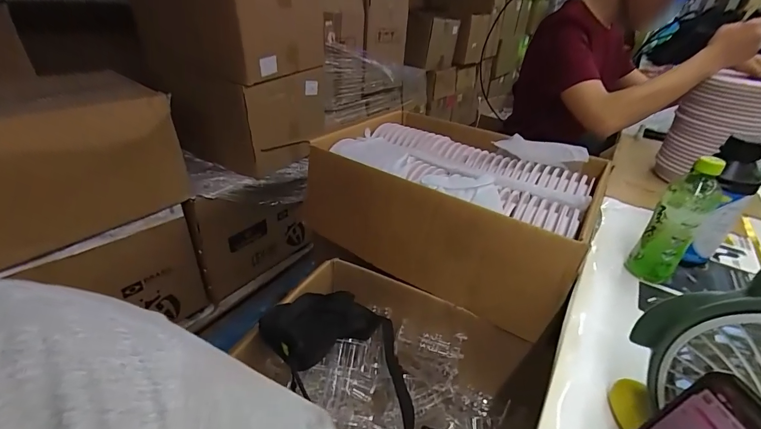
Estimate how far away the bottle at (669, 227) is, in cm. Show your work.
Edges: (719, 158), (639, 278)
Real size: about 22.3 cm
Size in the image = sqrt((719 - 639)^2 + (278 - 158)^2) = 144 px
Focal length: about 370 px
Depth = focal length * real size / size in the image = 370 * 22.3 / 144 = 57.3 cm
